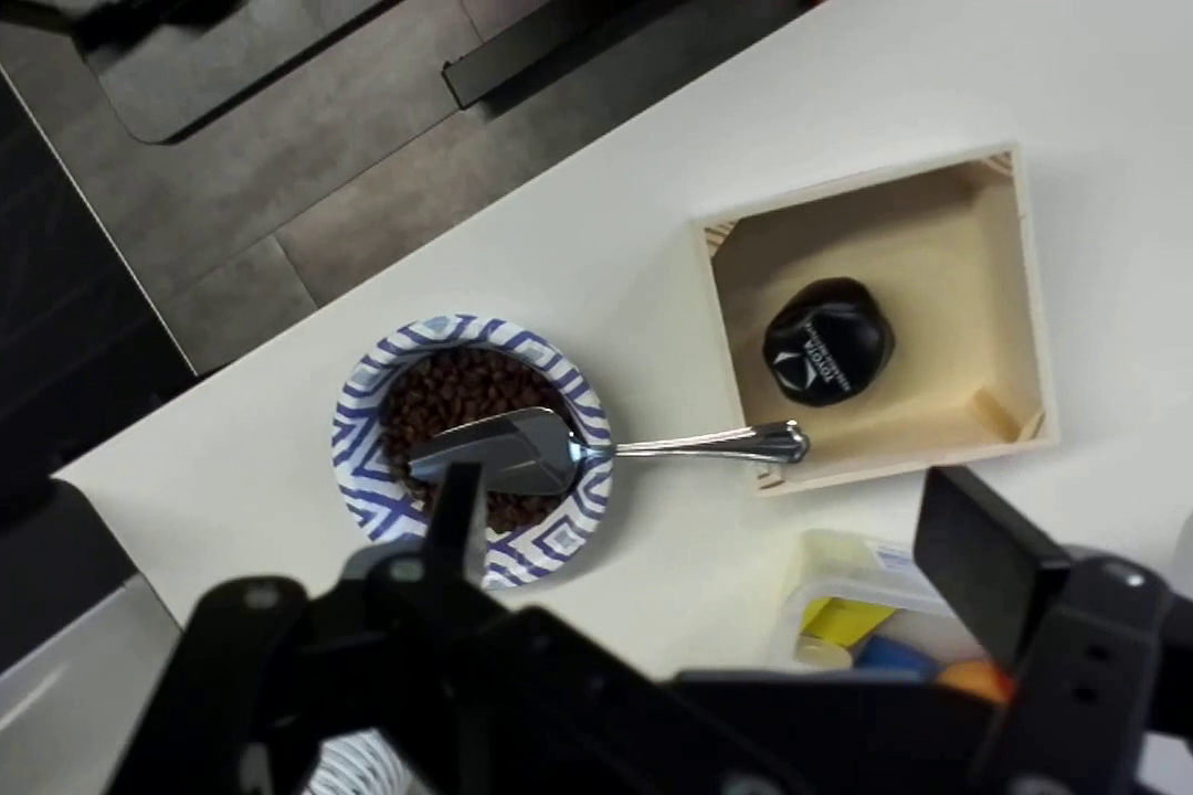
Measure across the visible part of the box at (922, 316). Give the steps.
Real size ≈ 13.9 cm
Edge pixels: (730, 356), (1039, 292)
Size in pixels = sqrt((1039 - 730)^2 + (356 - 292)^2) = 316 px
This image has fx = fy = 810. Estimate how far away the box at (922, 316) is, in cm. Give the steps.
Distance = focal length * real size / size in pixels = 810 * 13.9 / 316 = 35.6 cm
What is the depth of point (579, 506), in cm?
42.5
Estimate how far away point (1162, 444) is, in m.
0.40
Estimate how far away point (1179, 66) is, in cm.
35.6
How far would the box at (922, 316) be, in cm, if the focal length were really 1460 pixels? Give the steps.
Distance = focal length * real size / size in pixels = 1460 * 13.9 / 316 = 64.2 cm
